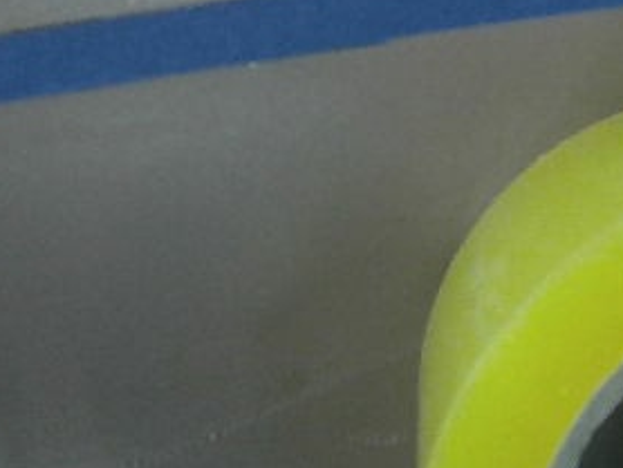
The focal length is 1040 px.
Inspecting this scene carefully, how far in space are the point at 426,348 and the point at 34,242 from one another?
6.7 cm

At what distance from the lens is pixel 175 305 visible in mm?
178

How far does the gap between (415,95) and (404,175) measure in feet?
0.044

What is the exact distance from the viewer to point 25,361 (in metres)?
0.184

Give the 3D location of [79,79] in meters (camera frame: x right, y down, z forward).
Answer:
(-0.036, -0.024, 0.169)

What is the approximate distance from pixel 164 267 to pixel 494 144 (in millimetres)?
58

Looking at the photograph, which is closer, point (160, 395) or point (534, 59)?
point (534, 59)

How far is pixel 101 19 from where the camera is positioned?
0.166m

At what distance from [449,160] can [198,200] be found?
4.1cm

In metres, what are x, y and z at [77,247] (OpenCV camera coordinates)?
(-0.038, 0.002, 0.177)

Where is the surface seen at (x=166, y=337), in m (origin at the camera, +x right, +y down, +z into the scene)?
(-0.024, 0.017, 0.180)

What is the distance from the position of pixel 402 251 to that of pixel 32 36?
0.221 ft

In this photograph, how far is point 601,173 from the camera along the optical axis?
0.139 meters

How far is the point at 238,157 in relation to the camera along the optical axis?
170 mm

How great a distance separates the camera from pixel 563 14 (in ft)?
0.519

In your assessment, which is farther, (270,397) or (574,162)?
(270,397)

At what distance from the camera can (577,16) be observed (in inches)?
6.22

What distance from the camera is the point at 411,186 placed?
169mm

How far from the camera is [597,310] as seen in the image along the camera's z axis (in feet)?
0.398

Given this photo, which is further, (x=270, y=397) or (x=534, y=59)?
(x=270, y=397)
